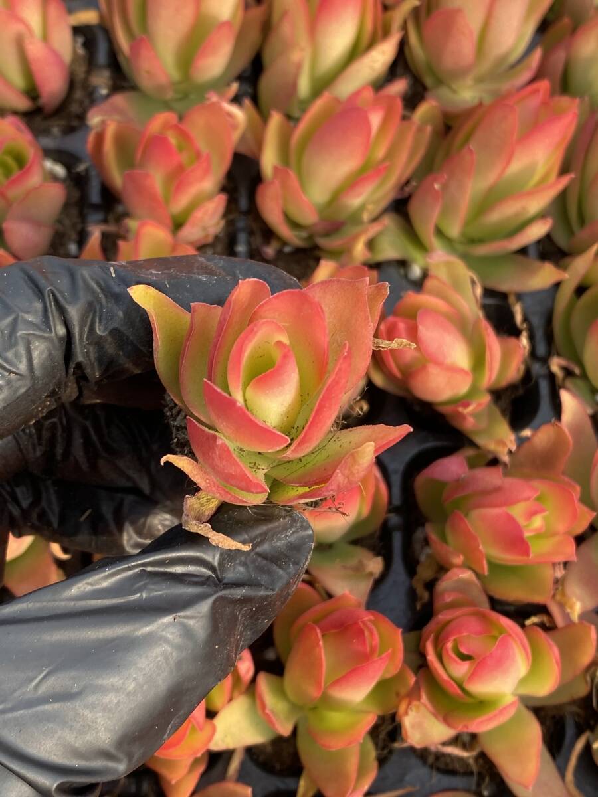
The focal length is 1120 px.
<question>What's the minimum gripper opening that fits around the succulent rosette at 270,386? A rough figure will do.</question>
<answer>About 6 centimetres across.</answer>
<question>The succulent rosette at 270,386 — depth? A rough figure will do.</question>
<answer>Roughly 22 centimetres.</answer>
